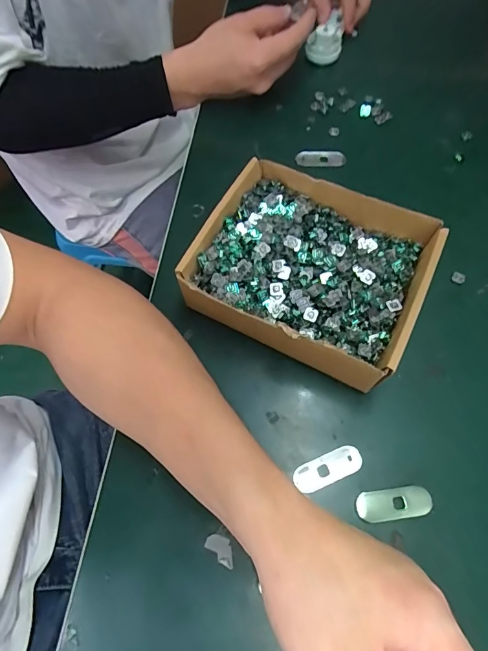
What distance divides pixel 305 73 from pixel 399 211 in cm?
25.7

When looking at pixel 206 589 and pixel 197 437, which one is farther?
pixel 206 589

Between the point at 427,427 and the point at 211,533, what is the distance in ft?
0.56

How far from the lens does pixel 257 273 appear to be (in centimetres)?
30.6

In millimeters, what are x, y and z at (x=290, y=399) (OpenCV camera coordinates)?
(35, 56, 293)

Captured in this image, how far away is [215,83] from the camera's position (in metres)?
0.41

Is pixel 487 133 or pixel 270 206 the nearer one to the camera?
pixel 270 206

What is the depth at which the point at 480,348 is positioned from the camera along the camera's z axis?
30.6cm

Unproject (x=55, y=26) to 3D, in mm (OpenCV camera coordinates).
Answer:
(-221, -352, 457)

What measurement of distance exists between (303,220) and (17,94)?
1.035 ft

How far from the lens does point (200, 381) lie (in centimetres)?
23.7

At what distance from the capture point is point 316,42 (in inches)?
17.73

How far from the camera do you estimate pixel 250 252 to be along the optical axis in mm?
312

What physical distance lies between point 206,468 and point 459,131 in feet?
1.39

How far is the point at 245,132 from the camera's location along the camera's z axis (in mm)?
427

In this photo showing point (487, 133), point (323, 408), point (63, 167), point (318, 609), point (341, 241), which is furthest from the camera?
point (63, 167)

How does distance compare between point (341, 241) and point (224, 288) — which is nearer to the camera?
point (224, 288)

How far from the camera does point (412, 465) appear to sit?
270 millimetres

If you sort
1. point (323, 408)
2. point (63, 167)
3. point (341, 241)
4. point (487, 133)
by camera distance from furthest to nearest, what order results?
point (63, 167) → point (487, 133) → point (341, 241) → point (323, 408)

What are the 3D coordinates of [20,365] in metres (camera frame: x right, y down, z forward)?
(-0.278, 0.050, 0.483)

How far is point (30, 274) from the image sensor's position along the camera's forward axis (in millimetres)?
268

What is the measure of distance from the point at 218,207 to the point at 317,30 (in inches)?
11.81

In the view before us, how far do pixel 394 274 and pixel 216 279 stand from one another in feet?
0.47
